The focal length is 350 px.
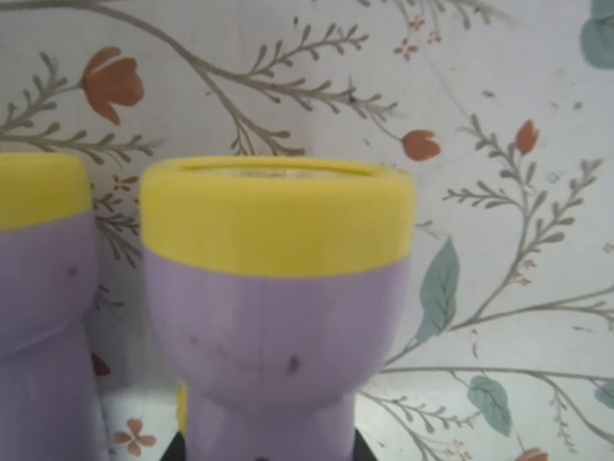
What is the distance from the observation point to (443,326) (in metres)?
0.10

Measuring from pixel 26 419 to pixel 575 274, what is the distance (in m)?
0.14

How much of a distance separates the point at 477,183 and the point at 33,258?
0.10 metres

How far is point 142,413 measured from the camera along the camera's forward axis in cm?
9.6

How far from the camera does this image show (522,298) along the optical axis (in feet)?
0.34

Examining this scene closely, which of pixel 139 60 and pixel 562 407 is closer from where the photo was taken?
pixel 139 60

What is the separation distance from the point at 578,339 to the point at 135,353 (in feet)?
0.42

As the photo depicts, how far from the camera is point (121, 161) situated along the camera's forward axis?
86 mm

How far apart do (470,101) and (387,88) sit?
0.070 ft

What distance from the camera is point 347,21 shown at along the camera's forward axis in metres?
0.09

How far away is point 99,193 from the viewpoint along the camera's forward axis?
87 millimetres

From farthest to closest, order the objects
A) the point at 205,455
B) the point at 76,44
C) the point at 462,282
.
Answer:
the point at 462,282 > the point at 76,44 > the point at 205,455

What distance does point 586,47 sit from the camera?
94 millimetres

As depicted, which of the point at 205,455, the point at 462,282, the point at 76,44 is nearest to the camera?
the point at 205,455

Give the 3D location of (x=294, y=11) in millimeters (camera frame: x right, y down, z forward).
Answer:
(-4, -49, 86)

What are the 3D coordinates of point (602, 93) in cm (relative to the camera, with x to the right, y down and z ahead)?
(7.3, -3.2, 9.6)

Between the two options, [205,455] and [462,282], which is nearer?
[205,455]

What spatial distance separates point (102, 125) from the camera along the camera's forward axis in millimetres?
84

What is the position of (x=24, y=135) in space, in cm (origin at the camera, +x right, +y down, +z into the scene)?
(-7.2, -2.3, 8.2)

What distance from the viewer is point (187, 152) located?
0.09 m

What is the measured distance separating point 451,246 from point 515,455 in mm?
70

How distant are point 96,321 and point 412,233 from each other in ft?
0.29

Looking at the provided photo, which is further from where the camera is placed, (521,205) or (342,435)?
(521,205)
